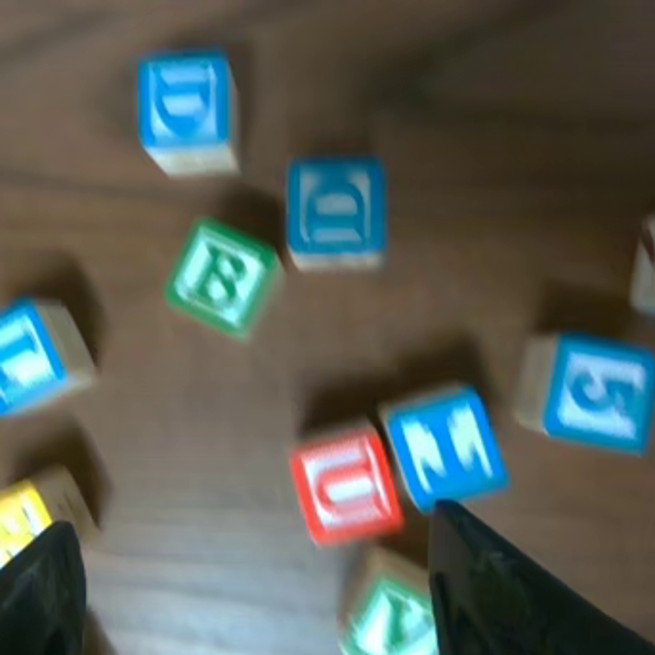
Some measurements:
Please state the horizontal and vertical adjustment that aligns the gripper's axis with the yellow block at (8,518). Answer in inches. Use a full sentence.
The sideways and vertical offset from the gripper's axis to the yellow block at (8,518) is 3 inches to the left and 3 inches down.
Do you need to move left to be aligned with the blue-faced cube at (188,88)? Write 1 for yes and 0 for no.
1
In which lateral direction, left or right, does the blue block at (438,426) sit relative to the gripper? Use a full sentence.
The blue block at (438,426) is positioned to the gripper's right.
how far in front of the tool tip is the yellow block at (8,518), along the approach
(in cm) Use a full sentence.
The along-axis distance from the fingertips to the yellow block at (8,518) works out to 10 centimeters.
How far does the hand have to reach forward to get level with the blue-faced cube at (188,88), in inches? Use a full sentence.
The forward distance from the fingertips along the gripper's axis to the blue-faced cube at (188,88) is 6 inches.
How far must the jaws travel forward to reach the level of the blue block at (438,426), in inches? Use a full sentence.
The remaining forward travel before the fingers are even with the blue block at (438,426) is 4 inches.
